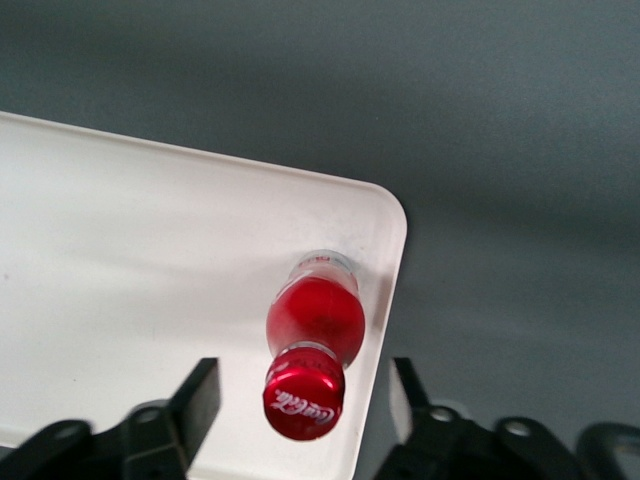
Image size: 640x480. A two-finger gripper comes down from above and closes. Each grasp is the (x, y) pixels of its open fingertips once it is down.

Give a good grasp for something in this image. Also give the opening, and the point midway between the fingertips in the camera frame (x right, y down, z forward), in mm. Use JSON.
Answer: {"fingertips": [[245, 345], [371, 354]], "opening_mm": 51, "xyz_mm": [-7, 45, 157]}

